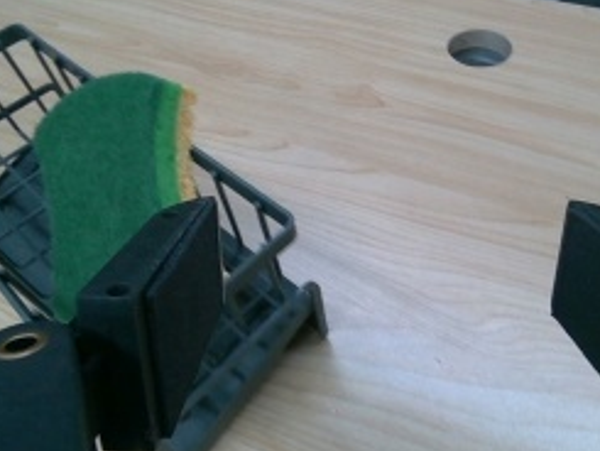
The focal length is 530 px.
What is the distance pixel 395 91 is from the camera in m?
0.386

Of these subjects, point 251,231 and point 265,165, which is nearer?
point 251,231

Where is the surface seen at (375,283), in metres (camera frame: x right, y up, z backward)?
(0.043, -0.032, -0.293)

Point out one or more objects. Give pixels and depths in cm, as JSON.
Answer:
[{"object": "sponge", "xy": [104, 180], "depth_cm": 21.5}]

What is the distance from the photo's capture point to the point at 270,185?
348 mm

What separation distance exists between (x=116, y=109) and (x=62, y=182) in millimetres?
41

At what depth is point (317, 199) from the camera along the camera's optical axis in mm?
335

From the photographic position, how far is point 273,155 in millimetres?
363

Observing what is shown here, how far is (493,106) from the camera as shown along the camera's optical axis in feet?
1.197

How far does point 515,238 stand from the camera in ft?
0.976

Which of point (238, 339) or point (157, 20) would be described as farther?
point (157, 20)

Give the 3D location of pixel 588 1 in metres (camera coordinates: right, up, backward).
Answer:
(0.882, 0.685, -1.537)

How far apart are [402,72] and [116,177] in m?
0.260

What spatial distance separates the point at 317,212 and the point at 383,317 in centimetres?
8.2

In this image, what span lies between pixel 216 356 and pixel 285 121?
19.2 cm

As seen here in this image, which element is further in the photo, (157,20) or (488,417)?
(157,20)

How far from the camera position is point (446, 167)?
0.337 metres

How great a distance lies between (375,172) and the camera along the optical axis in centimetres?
34.2
